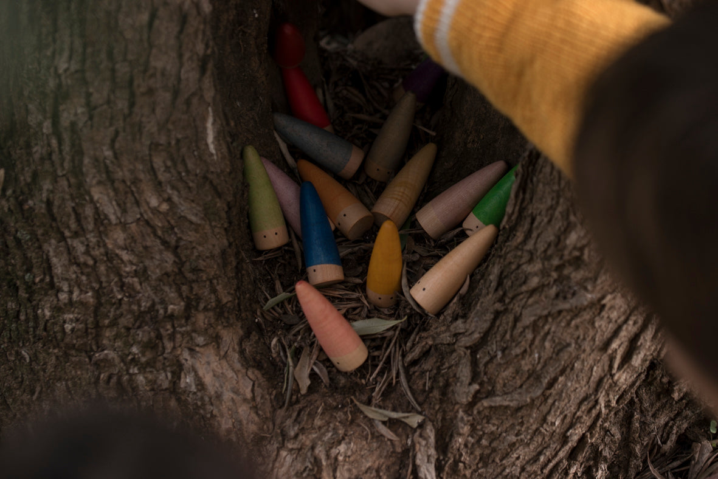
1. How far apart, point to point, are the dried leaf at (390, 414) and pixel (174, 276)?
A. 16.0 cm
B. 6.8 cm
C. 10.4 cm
A.
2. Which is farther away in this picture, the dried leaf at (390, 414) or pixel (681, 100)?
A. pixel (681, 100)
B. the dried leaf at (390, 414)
B.
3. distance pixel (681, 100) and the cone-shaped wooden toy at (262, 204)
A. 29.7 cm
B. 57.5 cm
A.
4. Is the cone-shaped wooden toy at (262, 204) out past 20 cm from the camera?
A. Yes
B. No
A.
